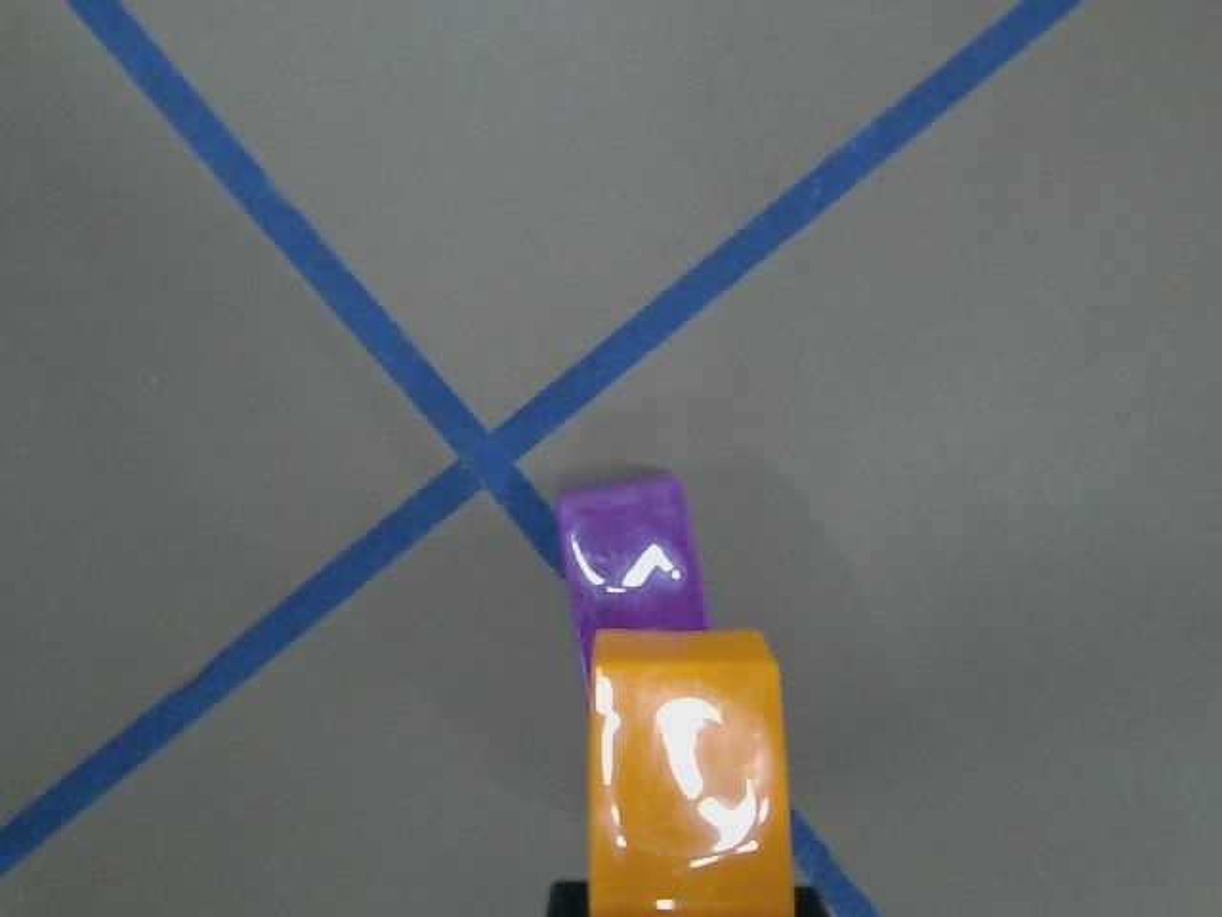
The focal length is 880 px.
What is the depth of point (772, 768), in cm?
14.6
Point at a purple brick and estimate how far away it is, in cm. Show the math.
Position in the image: (629, 556)
Endpoints: (567, 585), (696, 562)
Apparent size = √((696 - 567)² + (585 - 562)²) = 131 px
Physical size ≈ 3.1 cm
Depth = focal length · physical size / apparent size = 880 · 3.1 / 131 = 20.8 cm
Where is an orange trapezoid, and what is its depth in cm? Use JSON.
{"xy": [686, 770], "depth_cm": 14.6}
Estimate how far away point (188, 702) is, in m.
0.230
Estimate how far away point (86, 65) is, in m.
0.215
